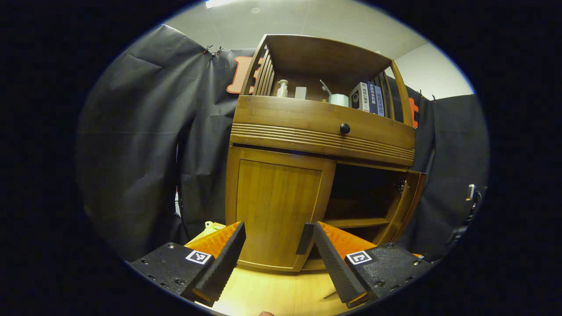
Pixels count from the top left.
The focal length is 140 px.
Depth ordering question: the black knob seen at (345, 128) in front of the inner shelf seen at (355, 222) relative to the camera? Yes.
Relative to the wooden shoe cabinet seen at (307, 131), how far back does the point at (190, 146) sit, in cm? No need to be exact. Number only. 30
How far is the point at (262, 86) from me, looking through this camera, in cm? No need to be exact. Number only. 53
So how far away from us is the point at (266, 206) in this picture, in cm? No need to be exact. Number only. 35
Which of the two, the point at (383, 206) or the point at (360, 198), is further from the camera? point at (360, 198)
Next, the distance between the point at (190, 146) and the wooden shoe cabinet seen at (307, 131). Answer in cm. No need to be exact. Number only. 61
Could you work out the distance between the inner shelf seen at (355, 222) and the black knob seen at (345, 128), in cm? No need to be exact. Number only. 34
